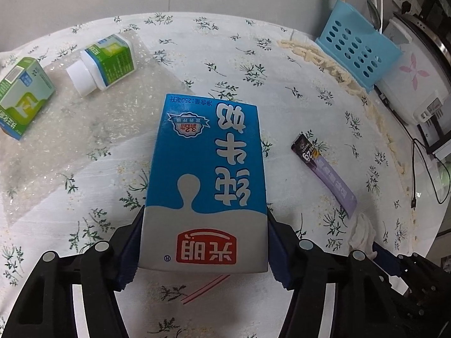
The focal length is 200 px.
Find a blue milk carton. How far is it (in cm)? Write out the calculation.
Position in the image: (208, 175)
Edges: (148, 181), (265, 189)
Span in the image = sqrt((265 - 148)^2 + (189 - 181)^2) = 117 px
True span: about 6.2 cm
Distance from the camera = focal length * true span / span in the image = 200 * 6.2 / 117 = 10.6 cm
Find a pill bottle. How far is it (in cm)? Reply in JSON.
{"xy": [107, 64], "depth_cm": 14.7}
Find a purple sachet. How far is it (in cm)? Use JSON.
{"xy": [325, 172], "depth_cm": 16.9}
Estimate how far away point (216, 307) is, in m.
0.113
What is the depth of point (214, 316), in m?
0.110
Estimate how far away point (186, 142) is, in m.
0.108
